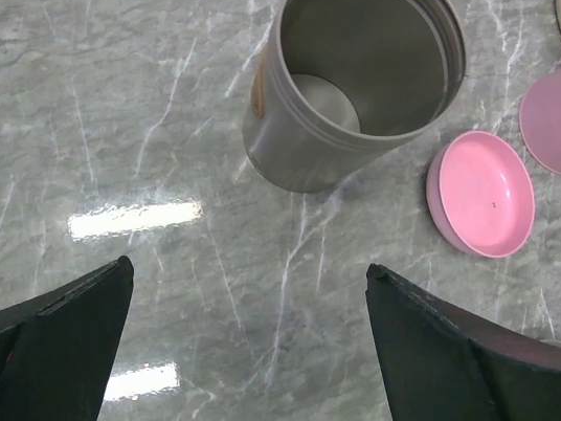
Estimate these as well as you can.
Q1. Estimate how far from the lens the surface at 278,222 is. (in cm)
A1. 35.3

Q2. I'm trying to tell which is farther from the camera, the surface at 476,249 or the surface at 262,82.
A2. surface at 476,249

Q3. I'm trying to figure out how much farther back the surface at 166,307 is than the surface at 440,105. Any idea? (in cm)
A3. 9.2

Q4. Distance of the surface at 232,177 from the lens? (in cm)
A4. 35.0

Q5. How far off is the surface at 502,183 from whoever took this picture? (in cm)
A5. 39.5

Q6. Give an estimate of the distance between the surface at 440,105 and the surface at 476,249. (in cm)
A6. 16.1

